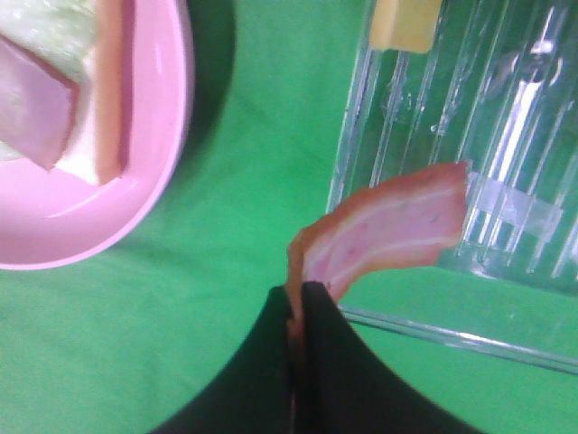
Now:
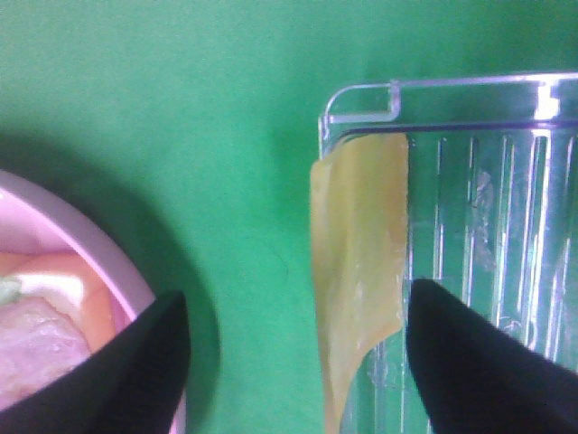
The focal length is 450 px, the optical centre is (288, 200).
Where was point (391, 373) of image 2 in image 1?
[404, 107]
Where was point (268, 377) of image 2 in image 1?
[276, 104]
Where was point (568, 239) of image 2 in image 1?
out of view
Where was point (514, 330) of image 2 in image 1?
[538, 71]
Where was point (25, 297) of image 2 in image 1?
out of view
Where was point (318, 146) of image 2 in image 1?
out of view
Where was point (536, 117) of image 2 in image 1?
out of view
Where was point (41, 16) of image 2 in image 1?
out of view
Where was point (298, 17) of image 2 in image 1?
out of view
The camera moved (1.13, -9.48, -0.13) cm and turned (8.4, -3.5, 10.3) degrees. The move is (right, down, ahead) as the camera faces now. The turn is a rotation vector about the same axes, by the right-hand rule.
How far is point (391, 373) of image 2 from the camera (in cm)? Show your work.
Same point in image 1: (404, 107)
Lens distortion: small
Without the rotation = (404, 107) rotated by (-8.4, 3.5, -10.3) degrees = (418, 152)
Parallax in y = 152 − 373 = -221 px
Pixels from centre = 152 − 200 = -48 px
Depth = (focal length × move down − pixels from centre × move ahead) / parallax = (450 × (-9.48) − (-48) × (-0.13)) / (-221) = (-4266 − 6.24) / (-221) = -4272.24 / (-221) = 19.3 cm
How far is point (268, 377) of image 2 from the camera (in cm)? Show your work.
Same point in image 1: (276, 104)
Lens distortion: small
Without the rotation = (276, 104) rotated by (-8.4, 3.5, -10.3) degrees = (293, 172)
Parallax in y = 172 − 377 = -205 px
Pixels from centre = 172 − 200 = -28 px
Depth = (focal length × move down − pixels from centre × move ahead) / parallax = (450 × (-9.48) − (-28) × (-0.13)) / (-205) = (-4266 − 3.64) / (-205) = -4269.64 / (-205) = 20.8 cm
